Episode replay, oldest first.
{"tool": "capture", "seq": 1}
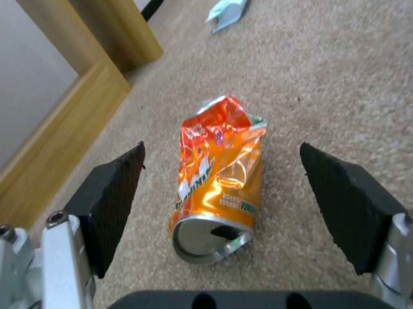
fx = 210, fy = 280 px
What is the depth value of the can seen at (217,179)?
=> Depth: 14.4 centimetres.
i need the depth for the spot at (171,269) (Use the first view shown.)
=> The spot at (171,269) sits about 20.8 centimetres away.
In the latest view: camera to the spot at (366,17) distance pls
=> Close to 22.1 centimetres.
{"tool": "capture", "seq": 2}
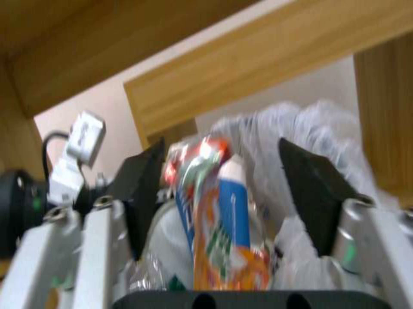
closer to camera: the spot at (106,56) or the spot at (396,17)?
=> That's the spot at (396,17).
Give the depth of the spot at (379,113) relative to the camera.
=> It's roughly 58.2 centimetres from the lens.
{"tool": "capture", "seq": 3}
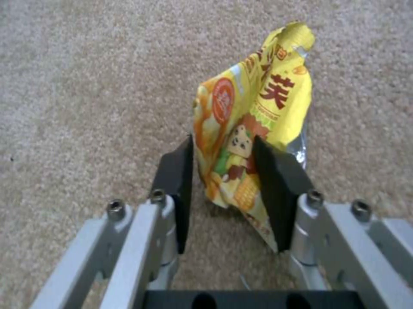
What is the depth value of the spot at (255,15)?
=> 20.9 centimetres, roughly.
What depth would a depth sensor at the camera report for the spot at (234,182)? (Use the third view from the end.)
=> Roughly 14.3 centimetres.
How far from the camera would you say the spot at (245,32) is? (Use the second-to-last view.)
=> 35.1 centimetres.
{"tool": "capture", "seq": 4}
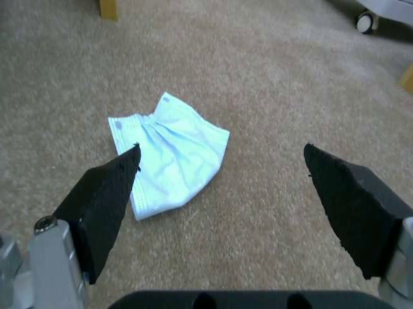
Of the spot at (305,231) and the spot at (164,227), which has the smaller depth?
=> Going with the spot at (164,227).
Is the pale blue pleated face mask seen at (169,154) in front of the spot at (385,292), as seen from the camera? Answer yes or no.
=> No
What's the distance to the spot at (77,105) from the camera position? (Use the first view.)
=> Maybe 52.9 centimetres.
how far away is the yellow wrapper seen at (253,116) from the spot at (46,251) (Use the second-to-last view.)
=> It comes to 16.7 centimetres.
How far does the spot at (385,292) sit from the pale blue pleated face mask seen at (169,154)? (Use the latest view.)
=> About 17.2 centimetres apart.
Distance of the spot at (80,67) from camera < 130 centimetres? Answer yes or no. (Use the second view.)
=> Yes
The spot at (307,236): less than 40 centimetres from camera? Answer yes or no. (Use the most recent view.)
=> Yes
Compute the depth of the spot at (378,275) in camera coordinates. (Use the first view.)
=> Its depth is about 7.7 centimetres.
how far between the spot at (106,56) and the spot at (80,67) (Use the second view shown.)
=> Looks like 10.9 centimetres.
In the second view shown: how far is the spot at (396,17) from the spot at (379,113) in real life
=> They're about 33.4 centimetres apart.
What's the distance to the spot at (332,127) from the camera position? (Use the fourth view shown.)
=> Around 35.9 centimetres.
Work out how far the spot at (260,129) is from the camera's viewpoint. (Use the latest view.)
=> Maybe 30.6 centimetres.
